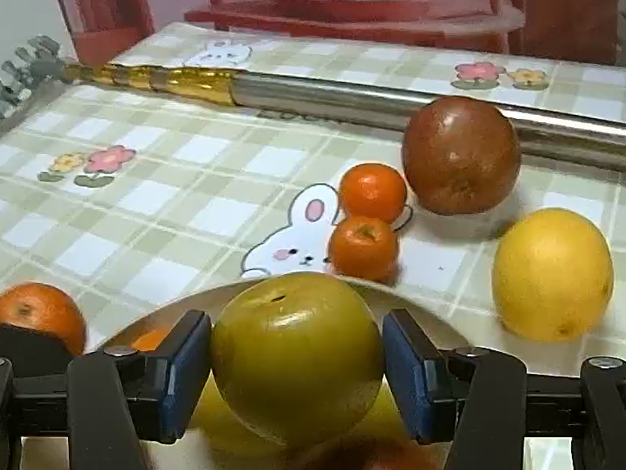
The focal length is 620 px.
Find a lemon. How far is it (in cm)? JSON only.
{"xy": [555, 260], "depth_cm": 23.0}
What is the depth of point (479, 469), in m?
0.063
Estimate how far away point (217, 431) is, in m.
0.210
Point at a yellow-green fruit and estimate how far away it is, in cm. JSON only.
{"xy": [295, 345], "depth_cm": 12.8}
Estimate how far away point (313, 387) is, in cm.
12.7
